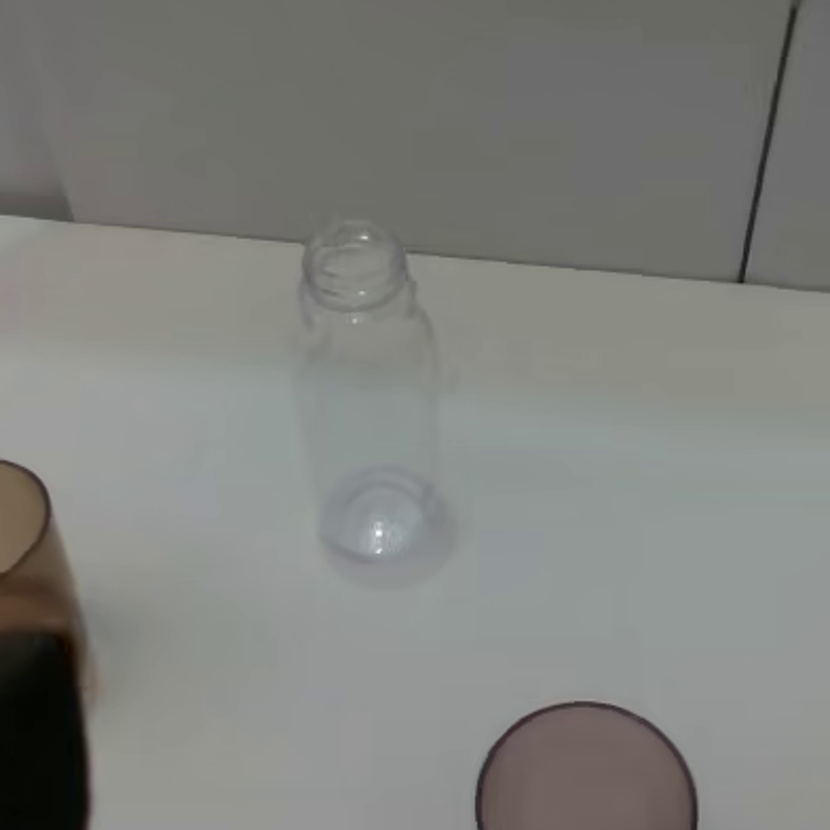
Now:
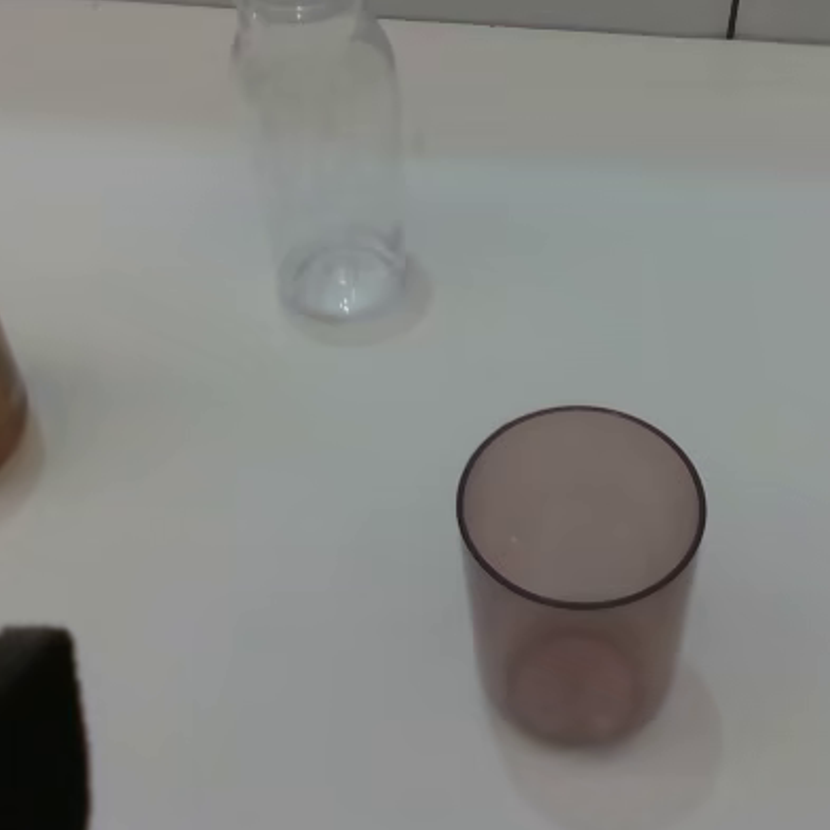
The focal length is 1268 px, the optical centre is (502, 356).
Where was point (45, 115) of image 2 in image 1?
[113, 344]
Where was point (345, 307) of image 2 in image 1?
[380, 551]
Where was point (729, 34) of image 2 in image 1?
[741, 278]
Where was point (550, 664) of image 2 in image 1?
out of view
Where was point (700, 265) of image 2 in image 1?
[707, 514]
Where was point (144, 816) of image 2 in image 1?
out of view
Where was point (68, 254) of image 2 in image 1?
[130, 487]
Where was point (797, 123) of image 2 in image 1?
[801, 371]
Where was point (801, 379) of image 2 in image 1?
[798, 637]
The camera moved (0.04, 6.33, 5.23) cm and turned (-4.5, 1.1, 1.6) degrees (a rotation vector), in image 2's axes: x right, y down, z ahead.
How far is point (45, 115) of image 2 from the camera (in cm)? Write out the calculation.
Match in image 1: (113, 344)
Lens distortion: small
Corrected for the turn = (113, 344) rotated by (4.5, -1.1, -1.6) degrees = (83, 255)
Shift in y = 255 - 115 = 140 px
Pixels from centre = 255 - 356 = -101 px
Depth = (focal length × move down - pixels from centre × move ahead) / shift = (1268 × 6.33 - (-101) × 5.23) / 140 = (8026.44 - (-528.23)) / 140 = 8554.67 / 140 = 61.1 cm
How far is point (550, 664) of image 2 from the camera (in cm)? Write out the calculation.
Match in image 1: out of view, so can't triangulate
Depth ≈ 34.3 cm
